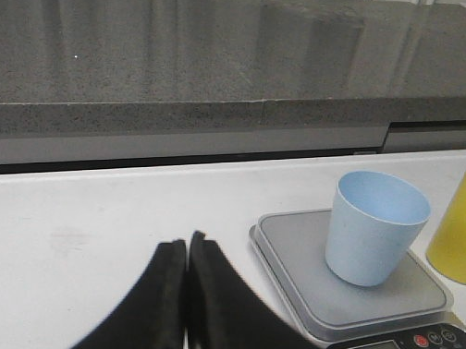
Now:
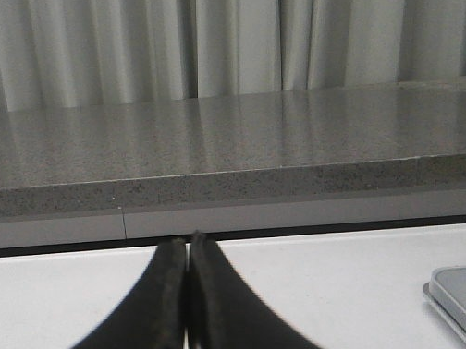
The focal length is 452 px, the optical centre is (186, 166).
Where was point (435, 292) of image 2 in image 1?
[258, 237]
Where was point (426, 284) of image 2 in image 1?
[253, 228]
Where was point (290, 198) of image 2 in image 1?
[144, 130]
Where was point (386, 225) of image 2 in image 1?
[230, 158]
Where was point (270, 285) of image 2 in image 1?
[115, 224]
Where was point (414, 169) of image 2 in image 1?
[260, 111]
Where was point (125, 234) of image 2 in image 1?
out of view
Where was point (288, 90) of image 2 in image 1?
out of view
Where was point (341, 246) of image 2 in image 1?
[187, 181]
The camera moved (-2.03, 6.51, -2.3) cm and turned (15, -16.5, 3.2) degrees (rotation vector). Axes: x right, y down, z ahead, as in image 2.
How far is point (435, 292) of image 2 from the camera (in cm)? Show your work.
In image 1: (258, 237)
Lens distortion: small
Without the rotation = (258, 237) rotated by (-15, 16.5, -3.2) degrees = (424, 373)
Parallax in y = 373 − 292 = 81 px
Pixels from centre = 373 − 166 = 207 px
Depth = (focal length × move down − pixels from centre × move ahead) / parallax = (452 × 6.51 − 207 × (-2.3)) / 81 = (2942.52 − (-476.1)) / 81 = 3418.62 / 81 = 42.2 cm
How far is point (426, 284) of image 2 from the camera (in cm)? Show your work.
In image 1: (253, 228)
Lens distortion: small
Without the rotation = (253, 228) rotated by (-15, 16.5, -3.2) degrees = (416, 361)
Parallax in y = 361 − 284 = 77 px
Pixels from centre = 361 − 166 = 195 px
Depth = (focal length × move down − pixels from centre × move ahead) / parallax = (452 × 6.51 − 195 × (-2.3)) / 77 = (2942.52 − (-448.5)) / 77 = 3391.02 / 77 = 44.0 cm
